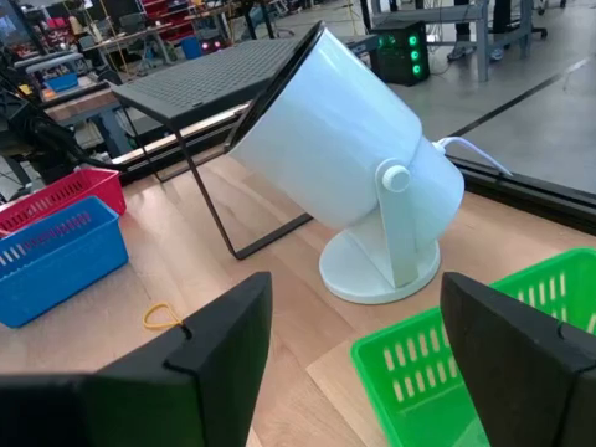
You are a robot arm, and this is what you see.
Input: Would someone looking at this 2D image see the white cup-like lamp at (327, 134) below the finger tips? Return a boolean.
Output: False.
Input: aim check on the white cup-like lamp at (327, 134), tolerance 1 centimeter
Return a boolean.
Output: false
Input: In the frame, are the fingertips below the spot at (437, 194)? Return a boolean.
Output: True.
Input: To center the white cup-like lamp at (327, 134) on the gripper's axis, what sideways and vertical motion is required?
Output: You'd move 0.9 centimeters left and 2.1 centimeters up.
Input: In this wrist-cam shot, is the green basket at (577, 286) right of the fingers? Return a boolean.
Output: true
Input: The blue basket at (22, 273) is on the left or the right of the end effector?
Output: Left for the blue basket at (22, 273).
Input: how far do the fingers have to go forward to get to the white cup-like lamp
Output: 14.2 centimeters forward.
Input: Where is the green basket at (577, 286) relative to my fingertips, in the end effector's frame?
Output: It's 13.8 centimeters right, 6.2 centimeters down and 11.2 centimeters forward in the gripper's frame.
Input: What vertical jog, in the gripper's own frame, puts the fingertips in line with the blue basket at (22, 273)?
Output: In the gripper's frame, the vertical correction needed to align with the blue basket at (22, 273) is 12.4 centimeters down.
